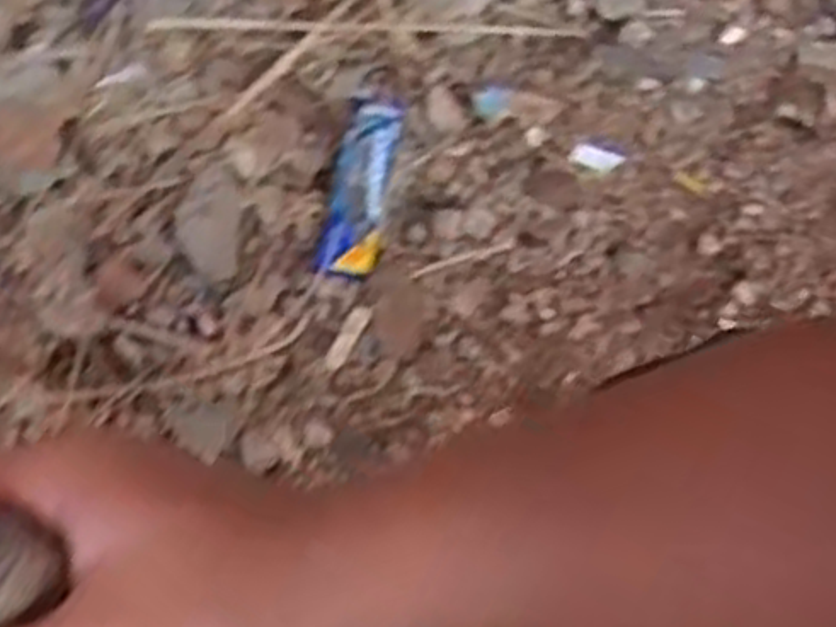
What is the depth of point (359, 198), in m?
1.008
